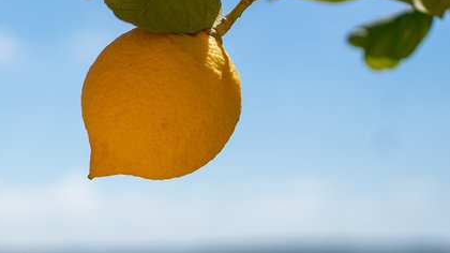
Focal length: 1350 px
Tell me how far it is between the ripe yellow lemon at (159, 104) and pixel (119, 133).
Answer: The distance of the ripe yellow lemon at (159, 104) from pixel (119, 133) is about 0.9 inches.
how far is it pixel (219, 93) to pixel (192, 16)
Answer: The Euclidean distance from pixel (219, 93) to pixel (192, 16) measures 1.5 inches.
Quick one: depth of pixel (192, 16)?
Answer: From where the picture was taken, pixel (192, 16) is about 23.7 inches away.
How far from the camera would you say the ripe yellow lemon at (159, 104) is?
Answer: From the lens, the ripe yellow lemon at (159, 104) is about 22.9 inches away.
From the camera, how far is pixel (204, 121)?
Answer: The camera sees pixel (204, 121) at a depth of 22.9 inches.
How far from the camera would you say pixel (219, 93) is?
Answer: The camera's distance to pixel (219, 93) comes out to 23.2 inches.
